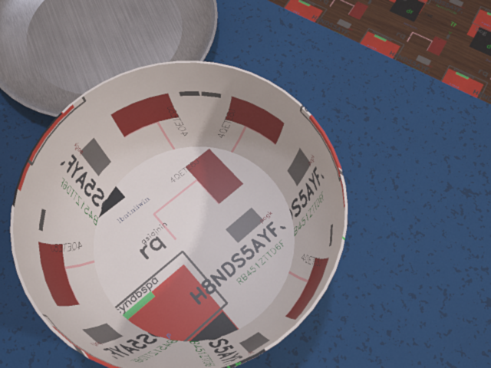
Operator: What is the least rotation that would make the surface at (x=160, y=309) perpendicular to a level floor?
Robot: 90°
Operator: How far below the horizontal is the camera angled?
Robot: 68°
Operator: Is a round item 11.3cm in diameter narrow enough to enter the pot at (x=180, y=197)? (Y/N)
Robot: Y
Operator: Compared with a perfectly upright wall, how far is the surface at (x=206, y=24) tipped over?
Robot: 63°
